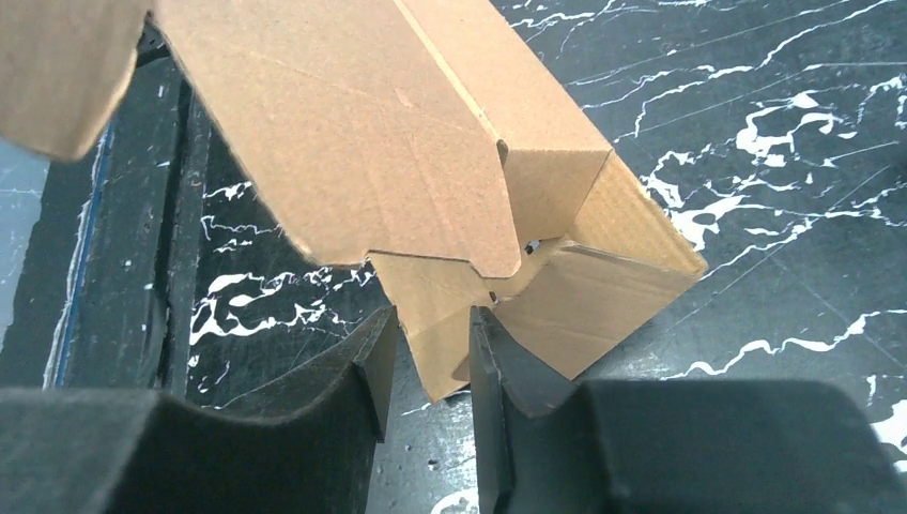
- the box at (x=451, y=168) distance from fingertips: 5 centimetres
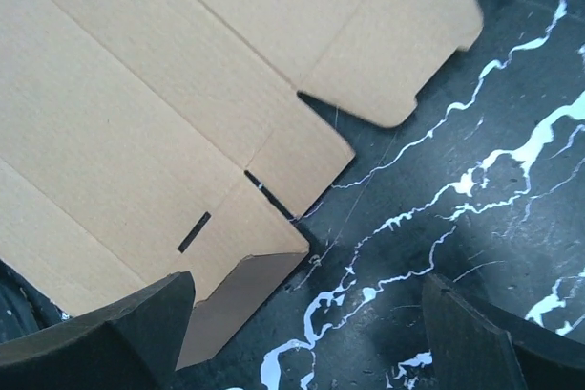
- the cardboard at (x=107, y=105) distance from fingertips: 15 centimetres
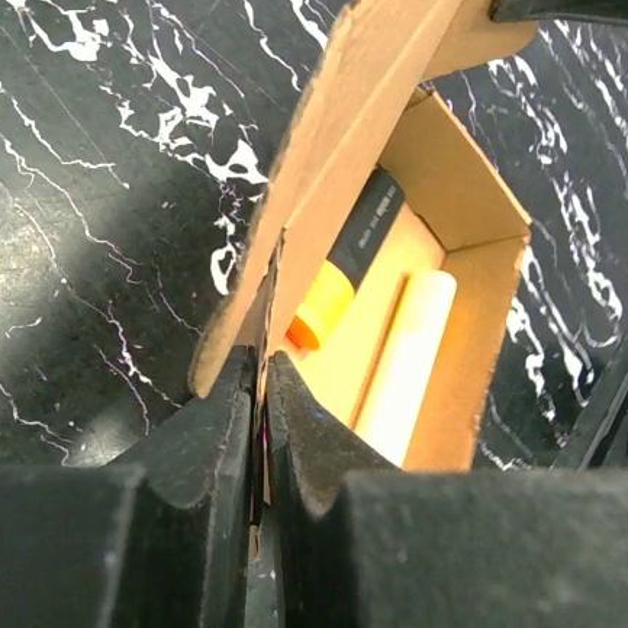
- the pale yellow handle distance from fingertips: 16 centimetres
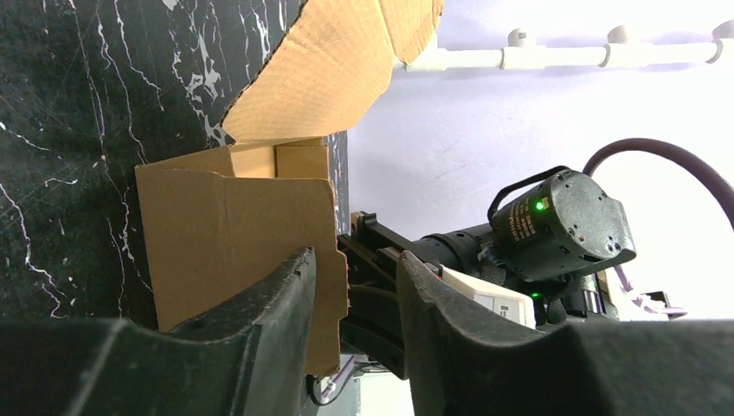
- the box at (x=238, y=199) distance from fingertips: 5 centimetres
